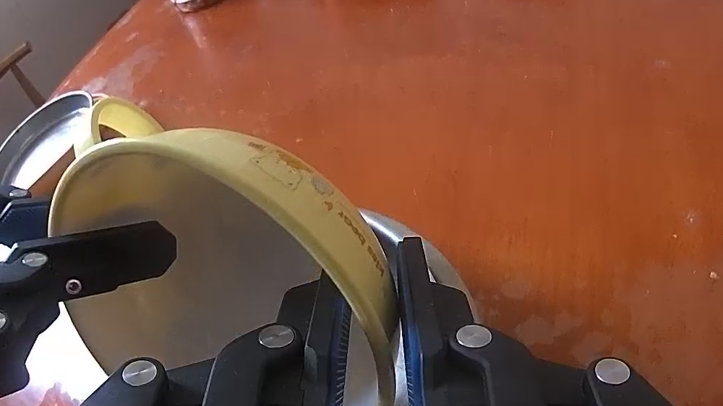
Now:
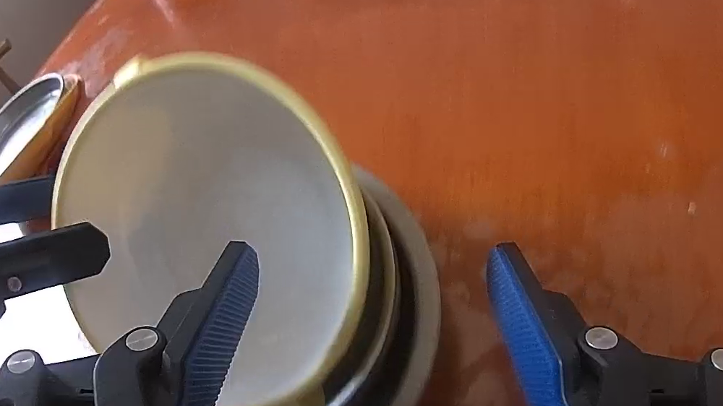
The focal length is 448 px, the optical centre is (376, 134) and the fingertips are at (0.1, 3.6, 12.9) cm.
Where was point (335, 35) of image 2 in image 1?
[373, 79]
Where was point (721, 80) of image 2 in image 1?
out of view
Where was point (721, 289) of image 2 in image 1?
out of view
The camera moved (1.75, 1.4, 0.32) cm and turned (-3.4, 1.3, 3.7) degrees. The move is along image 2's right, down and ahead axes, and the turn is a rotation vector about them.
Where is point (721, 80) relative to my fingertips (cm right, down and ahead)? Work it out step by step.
Match in image 1: out of view, so can't triangulate
Estimated depth ≈ 20.4 cm
Right of the camera ≈ 20.3 cm
Down from the camera ≈ -3.2 cm
From the fingertips = (right, down, depth) - fingertips = (20.3, -3.2, 20.4) - (0.1, 3.6, 12.9) = (20.2, -6.8, 7.5) cm
Would the fingertips close on that exact spot? no
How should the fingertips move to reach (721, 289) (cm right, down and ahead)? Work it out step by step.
Match in image 1: out of view, so can't triangulate
Estimated depth ≈ 14.2 cm
Right of the camera ≈ 14.9 cm
Down from the camera ≈ 6.7 cm
From the fingertips = (right, down, depth) - fingertips = (14.9, 6.7, 14.2) - (0.1, 3.6, 12.9) = (14.8, 3.1, 1.3) cm
Would the fingertips close on that exact spot? no
